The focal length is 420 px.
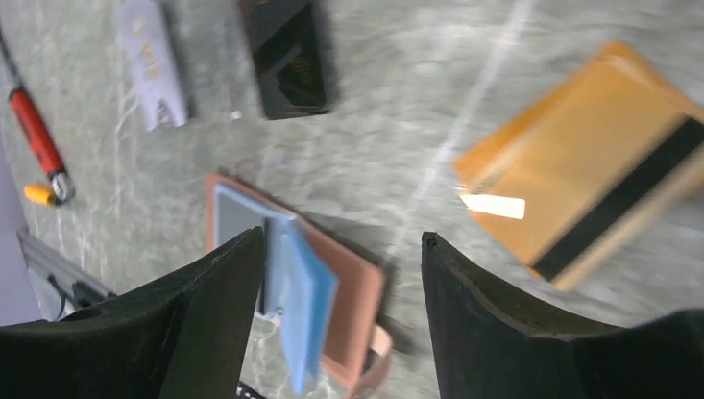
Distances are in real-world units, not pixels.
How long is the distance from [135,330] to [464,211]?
169mm

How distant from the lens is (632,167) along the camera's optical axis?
0.516 feet

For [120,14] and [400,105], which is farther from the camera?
[120,14]

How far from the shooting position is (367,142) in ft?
0.749

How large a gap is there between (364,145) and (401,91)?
0.125ft

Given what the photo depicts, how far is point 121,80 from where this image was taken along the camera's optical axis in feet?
1.169

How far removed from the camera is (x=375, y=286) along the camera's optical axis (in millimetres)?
245

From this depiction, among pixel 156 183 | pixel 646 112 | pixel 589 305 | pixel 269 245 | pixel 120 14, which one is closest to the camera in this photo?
pixel 646 112

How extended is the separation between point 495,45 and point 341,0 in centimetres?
8.3

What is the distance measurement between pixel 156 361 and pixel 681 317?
0.074 m

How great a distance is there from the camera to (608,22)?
14.9 centimetres

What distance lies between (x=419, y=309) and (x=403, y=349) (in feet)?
0.116

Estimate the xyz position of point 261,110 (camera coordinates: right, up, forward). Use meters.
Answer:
(-0.057, 0.056, 0.260)

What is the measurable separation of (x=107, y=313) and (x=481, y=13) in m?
0.171

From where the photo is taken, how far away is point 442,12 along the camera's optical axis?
0.182 metres

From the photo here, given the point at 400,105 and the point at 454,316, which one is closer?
the point at 454,316

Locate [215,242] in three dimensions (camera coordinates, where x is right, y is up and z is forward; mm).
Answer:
(-107, -34, 330)

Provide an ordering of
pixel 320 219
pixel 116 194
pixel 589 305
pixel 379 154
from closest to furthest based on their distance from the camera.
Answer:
pixel 589 305 < pixel 379 154 < pixel 320 219 < pixel 116 194

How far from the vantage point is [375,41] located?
0.206 metres

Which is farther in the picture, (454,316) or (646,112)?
(646,112)

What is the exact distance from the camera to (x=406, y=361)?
0.264 meters

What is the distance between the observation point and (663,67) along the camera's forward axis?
144 mm

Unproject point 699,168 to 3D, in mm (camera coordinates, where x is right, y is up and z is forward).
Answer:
(126, 11, 147)
